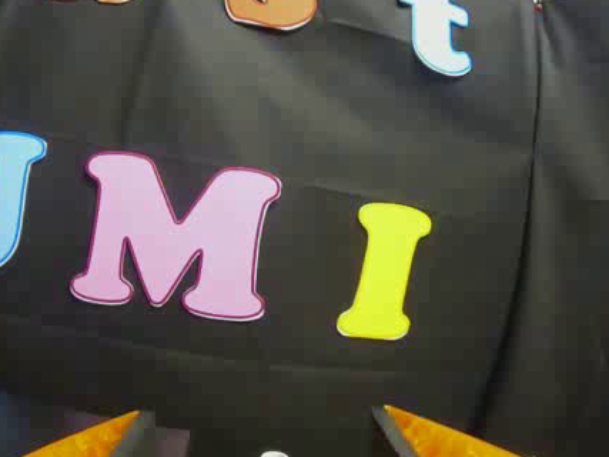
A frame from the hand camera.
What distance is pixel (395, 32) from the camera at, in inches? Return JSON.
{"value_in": 34.3}
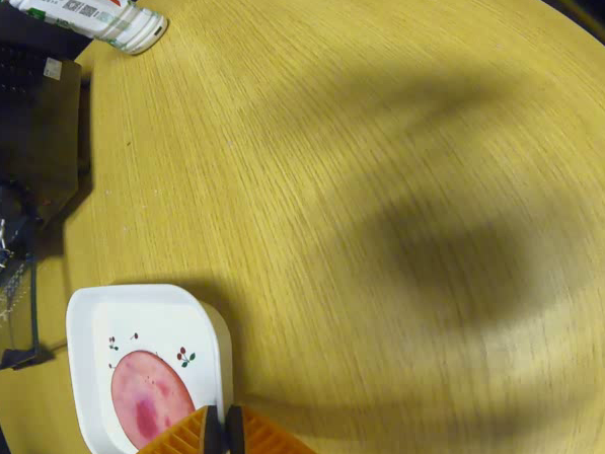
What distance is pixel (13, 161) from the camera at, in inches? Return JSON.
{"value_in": 7.4}
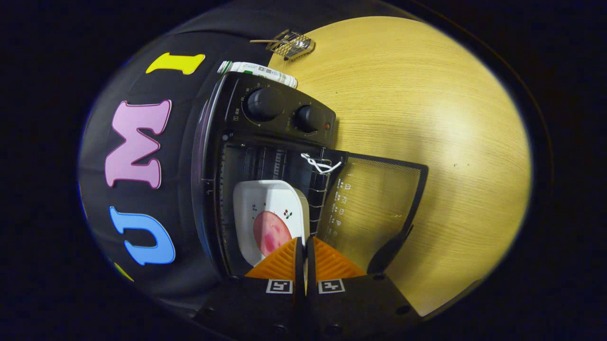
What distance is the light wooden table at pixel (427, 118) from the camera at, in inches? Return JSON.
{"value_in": 5.8}
